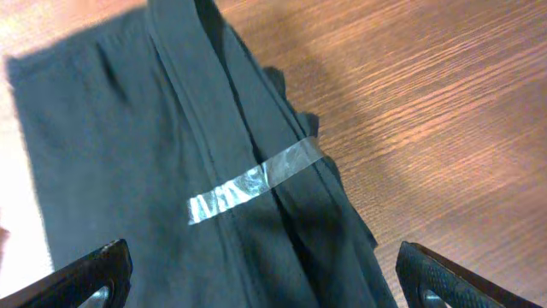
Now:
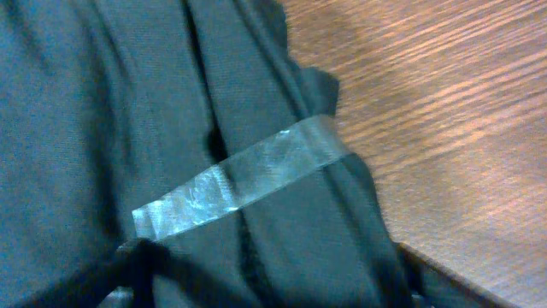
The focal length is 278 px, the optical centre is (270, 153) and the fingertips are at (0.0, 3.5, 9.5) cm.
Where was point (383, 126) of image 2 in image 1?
[347, 138]
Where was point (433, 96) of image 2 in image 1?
[378, 117]
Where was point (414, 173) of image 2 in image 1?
[367, 167]
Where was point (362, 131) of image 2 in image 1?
[335, 141]
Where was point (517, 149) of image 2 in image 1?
[428, 149]
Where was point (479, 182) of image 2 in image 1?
[406, 171]
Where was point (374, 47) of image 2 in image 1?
[340, 86]
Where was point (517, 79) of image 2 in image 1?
[429, 105]
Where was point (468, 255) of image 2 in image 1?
[399, 214]
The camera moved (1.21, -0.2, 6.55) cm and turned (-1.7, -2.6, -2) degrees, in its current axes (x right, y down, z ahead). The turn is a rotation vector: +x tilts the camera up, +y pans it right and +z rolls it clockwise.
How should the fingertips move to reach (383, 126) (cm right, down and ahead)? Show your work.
Match in image 1: (347, 138)
Lens distortion: small
With the camera's turn undone = (347, 138) rotated by (1.7, 2.6, 2) degrees = (362, 132)
Disparity in x = 362 - 383 = -21 px
Pixels from centre = 362 - 270 = 92 px
Depth = (focal length * move right - pixels from centre * move ahead) / disparity = (278 * 1.21 - 92 * 6.55) / (-21) = (336.38 - 602.6) / (-21) = -266.22 / (-21) = 12.7 cm
Right of the camera = (x - centre x) * depth / focal length = (383 - 270) * 12.7 / 278 = 5.2 cm
Down from the camera = (y - centre y) * depth / focal length = (126 - 153) * 12.7 / 278 = -1.2 cm
From the fingertips = (right, down, depth) - fingertips = (5.2, -1.2, 12.7) - (0.0, 3.5, 9.5) = (5.2, -4.7, 3.2) cm
Is that point where the fingertips would close? no
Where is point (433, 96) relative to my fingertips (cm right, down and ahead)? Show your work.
Match in image 1: (378, 117)
Lens distortion: small
With the camera's turn undone = (378, 117) rotated by (1.7, 2.6, 2) degrees = (395, 112)
Disparity in x = 395 - 433 = -38 px
Pixels from centre = 395 - 270 = 125 px
Depth = (focal length * move right - pixels from centre * move ahead) / disparity = (278 * 1.21 - 125 * 6.55) / (-38) = (336.38 - 818.75) / (-38) = -482.37 / (-38) = 12.7 cm
Right of the camera = (x - centre x) * depth / focal length = (433 - 270) * 12.7 / 278 = 7.4 cm
Down from the camera = (y - centre y) * depth / focal length = (96 - 153) * 12.7 / 278 = -2.6 cm
From the fingertips = (right, down, depth) - fingertips = (7.4, -2.6, 12.7) - (0.0, 3.5, 9.5) = (7.4, -6.1, 3.2) cm
Is that point where the fingertips would close? no
